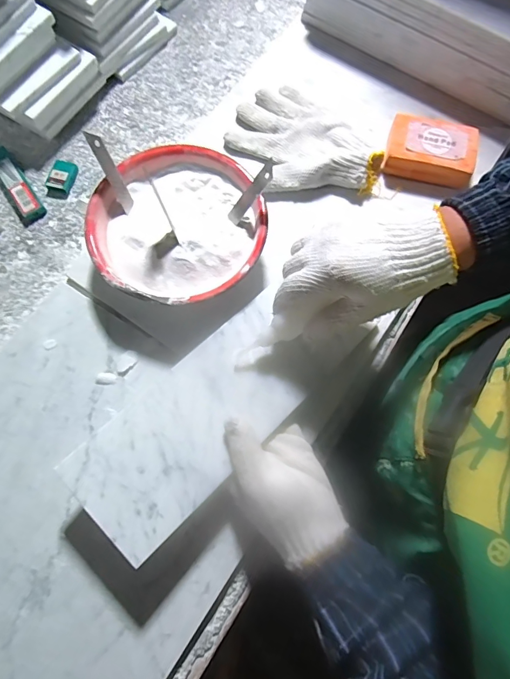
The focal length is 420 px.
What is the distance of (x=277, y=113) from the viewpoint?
19.08 inches

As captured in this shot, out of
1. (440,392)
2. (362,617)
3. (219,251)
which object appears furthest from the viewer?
(219,251)

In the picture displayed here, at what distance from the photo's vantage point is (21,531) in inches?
14.70

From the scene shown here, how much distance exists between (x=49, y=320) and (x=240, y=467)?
9.82 inches

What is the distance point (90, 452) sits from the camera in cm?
34.2

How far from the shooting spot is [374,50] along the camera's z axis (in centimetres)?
51.8

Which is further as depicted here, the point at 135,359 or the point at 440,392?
the point at 135,359

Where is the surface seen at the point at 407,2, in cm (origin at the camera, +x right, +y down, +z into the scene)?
(16.4, -36.0, 45.5)

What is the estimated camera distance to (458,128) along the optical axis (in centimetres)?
46.1

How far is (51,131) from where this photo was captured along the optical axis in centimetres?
50.0

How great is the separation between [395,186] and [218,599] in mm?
452

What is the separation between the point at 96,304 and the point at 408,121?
38.7 centimetres

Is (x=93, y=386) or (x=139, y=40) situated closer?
(x=93, y=386)

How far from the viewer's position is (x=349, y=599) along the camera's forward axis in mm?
292

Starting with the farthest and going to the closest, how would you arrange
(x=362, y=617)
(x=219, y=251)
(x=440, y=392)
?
(x=219, y=251), (x=440, y=392), (x=362, y=617)

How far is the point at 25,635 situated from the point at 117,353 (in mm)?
248

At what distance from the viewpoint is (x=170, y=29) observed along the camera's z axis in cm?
53.5

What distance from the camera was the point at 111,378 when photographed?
41.1 cm

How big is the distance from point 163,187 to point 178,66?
21.1cm

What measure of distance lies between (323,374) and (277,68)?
1.234 ft

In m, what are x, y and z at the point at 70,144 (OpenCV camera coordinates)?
(-0.214, -0.226, 0.503)

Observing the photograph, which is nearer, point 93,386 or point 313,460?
point 313,460

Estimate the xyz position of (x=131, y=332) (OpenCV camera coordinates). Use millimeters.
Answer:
(-122, -6, 423)
